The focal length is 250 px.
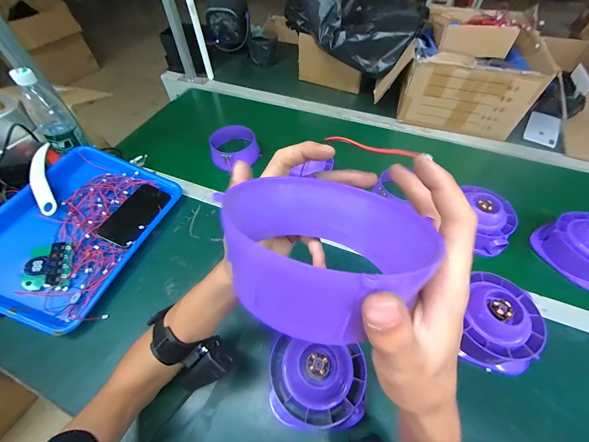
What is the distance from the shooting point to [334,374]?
1.082ft

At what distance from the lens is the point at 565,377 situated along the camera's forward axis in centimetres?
37.4

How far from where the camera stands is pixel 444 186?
144mm

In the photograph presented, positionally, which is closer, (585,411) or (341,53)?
(585,411)

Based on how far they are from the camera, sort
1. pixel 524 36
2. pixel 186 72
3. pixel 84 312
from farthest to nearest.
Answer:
pixel 186 72 > pixel 524 36 > pixel 84 312

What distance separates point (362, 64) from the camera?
0.690m

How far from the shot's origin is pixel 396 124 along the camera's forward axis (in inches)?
29.14

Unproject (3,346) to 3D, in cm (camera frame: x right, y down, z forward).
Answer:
(-52.3, 22.6, 45.8)

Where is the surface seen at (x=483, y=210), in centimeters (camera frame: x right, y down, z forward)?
(35.9, -1.9, 48.4)

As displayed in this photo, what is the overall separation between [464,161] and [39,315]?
3.223ft

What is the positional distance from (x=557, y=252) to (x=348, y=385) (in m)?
0.475

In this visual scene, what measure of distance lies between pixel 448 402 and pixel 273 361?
0.249m

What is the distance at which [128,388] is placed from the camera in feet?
0.946

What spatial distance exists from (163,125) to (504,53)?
103.2cm

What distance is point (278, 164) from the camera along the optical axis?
0.199m

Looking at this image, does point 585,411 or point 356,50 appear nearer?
point 585,411

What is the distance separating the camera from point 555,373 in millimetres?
376

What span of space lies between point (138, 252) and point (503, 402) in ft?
2.065

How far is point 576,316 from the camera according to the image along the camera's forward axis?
425 millimetres

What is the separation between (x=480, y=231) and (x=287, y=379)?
43.0cm

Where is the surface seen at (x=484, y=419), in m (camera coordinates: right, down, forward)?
(0.261, 0.272, 0.349)

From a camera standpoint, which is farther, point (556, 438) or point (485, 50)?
point (485, 50)

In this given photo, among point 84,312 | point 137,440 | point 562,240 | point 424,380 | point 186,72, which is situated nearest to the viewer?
point 424,380
